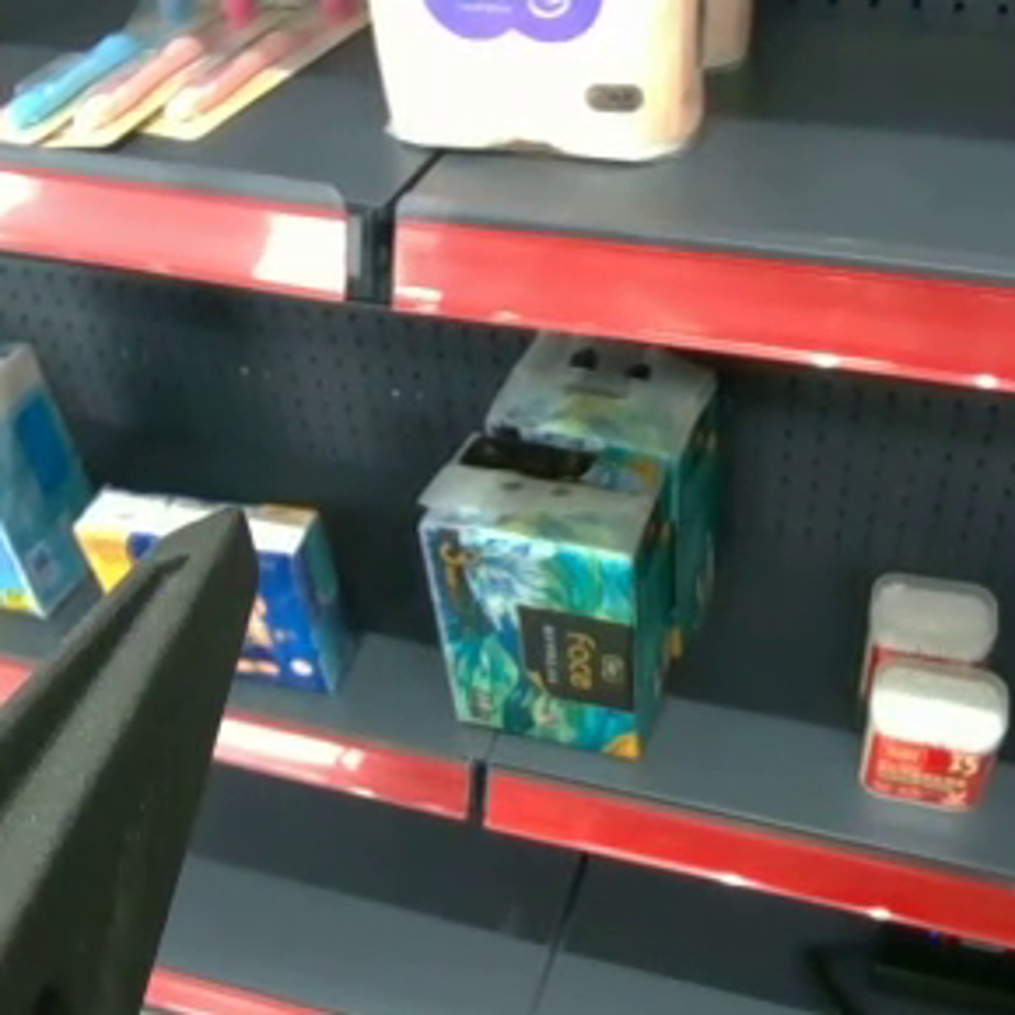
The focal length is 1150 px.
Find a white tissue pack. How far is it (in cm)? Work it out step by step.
Position in the image: (533, 33)
Endpoints: (379, 52), (701, 52)
Size in pixels = 701 - 379 = 322 px
Actual size ≈ 14.9 cm
Distance from the camera = focal length · actual size / size in pixels = 1150 · 14.9 / 322 = 53.2 cm
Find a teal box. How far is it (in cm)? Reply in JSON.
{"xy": [540, 516], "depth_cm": 66.0}
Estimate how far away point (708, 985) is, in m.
0.996
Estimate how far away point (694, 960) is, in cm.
101.2
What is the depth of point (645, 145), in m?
0.531
